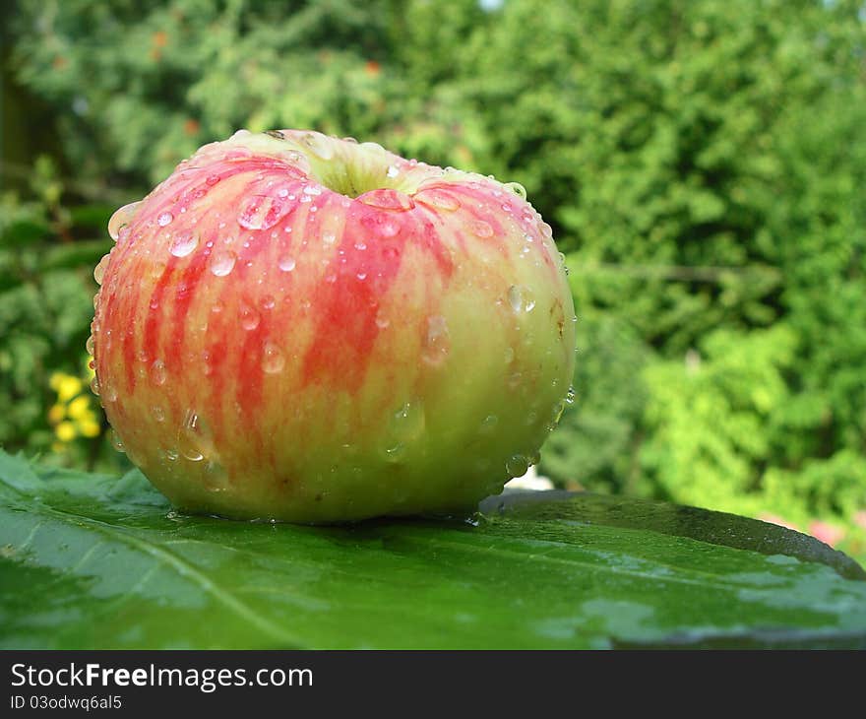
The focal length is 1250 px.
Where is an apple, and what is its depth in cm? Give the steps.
Location: (329, 331)
Endpoints: (92, 323), (573, 343)
Span in the image = √((573 − 92)² + (343 − 323)²) = 481 px
Actual span ≈ 6.9 cm
Depth = focal length × actual span ÷ span in the image = 1250 × 6.9 ÷ 481 = 17.9 cm
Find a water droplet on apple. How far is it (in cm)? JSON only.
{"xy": [404, 429], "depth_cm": 17.7}
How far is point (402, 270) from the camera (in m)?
0.175
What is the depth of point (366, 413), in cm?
17.4
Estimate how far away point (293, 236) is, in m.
0.176
